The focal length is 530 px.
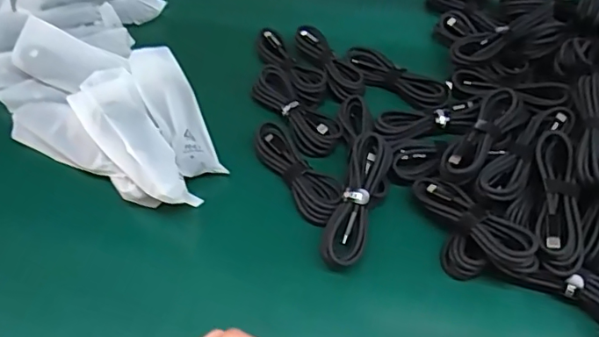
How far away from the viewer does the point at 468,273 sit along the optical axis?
0.40 meters

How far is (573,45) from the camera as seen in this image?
460 millimetres

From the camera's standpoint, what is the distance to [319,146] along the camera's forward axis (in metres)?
0.48

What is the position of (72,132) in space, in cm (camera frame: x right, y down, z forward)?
(-20.2, -3.2, 47.4)

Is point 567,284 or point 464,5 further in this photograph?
point 464,5

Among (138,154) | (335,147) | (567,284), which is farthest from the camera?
(335,147)

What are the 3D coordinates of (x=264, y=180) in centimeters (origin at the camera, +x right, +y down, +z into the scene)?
(-3.0, 1.0, 46.6)

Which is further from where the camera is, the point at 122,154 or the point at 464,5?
the point at 464,5

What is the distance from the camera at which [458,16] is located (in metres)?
0.55

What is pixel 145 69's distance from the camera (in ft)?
1.68

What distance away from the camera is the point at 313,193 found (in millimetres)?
447

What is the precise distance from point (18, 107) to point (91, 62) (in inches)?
3.15

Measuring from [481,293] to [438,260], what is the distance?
0.04m

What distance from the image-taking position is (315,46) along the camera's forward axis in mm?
542

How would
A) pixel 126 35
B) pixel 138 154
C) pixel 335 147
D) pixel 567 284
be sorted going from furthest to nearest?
pixel 126 35 > pixel 335 147 > pixel 138 154 > pixel 567 284

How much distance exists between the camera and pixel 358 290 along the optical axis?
407 millimetres

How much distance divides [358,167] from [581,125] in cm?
17.8

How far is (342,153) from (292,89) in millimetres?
80

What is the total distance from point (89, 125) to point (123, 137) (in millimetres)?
43

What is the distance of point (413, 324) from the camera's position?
0.39 metres

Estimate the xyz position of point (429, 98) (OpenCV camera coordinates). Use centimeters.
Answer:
(12.3, -6.6, 49.9)

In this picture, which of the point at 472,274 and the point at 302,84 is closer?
the point at 472,274

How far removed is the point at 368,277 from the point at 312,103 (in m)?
0.18
